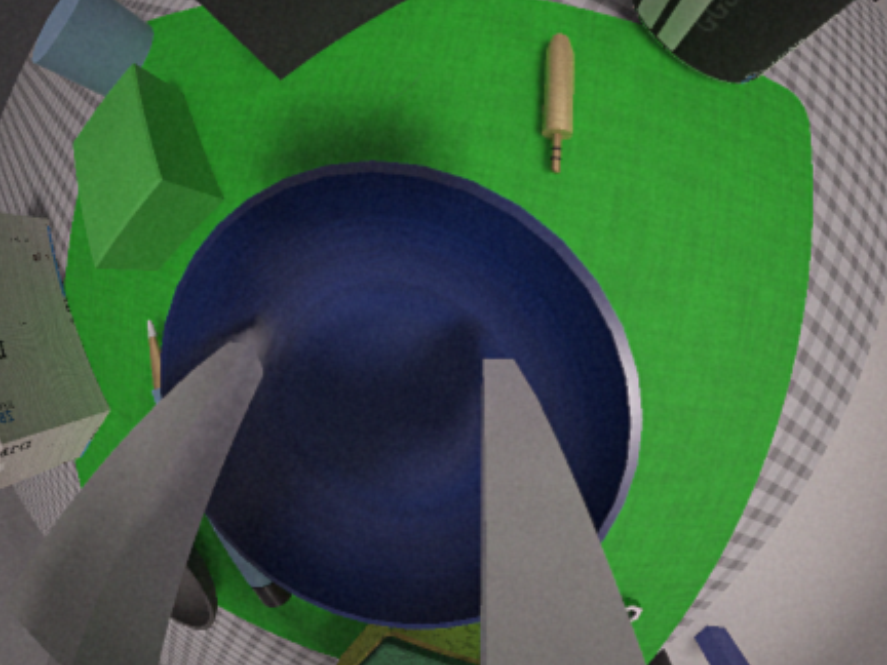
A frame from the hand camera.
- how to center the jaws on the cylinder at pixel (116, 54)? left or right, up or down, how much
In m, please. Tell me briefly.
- You'd go 0.164 m to the left and 0.117 m up.
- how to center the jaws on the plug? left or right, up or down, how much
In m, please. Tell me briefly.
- You'd go 0.058 m to the right and 0.065 m up.
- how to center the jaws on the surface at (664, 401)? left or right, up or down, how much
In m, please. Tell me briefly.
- You'd go 0.101 m to the right and 0.029 m down.
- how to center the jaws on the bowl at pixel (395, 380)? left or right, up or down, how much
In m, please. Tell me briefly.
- You'd go 0.005 m to the right and 0.020 m down.
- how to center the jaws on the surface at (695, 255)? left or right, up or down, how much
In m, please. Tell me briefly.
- You'd go 0.111 m to the right and 0.016 m up.
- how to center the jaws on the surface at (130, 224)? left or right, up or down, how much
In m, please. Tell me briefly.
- You'd go 0.091 m to the left and 0.039 m up.
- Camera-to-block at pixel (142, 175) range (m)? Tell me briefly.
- About 0.093 m from the camera.
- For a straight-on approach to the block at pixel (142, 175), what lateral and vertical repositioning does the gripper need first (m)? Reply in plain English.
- 0.083 m to the left and 0.055 m up in the gripper frame.
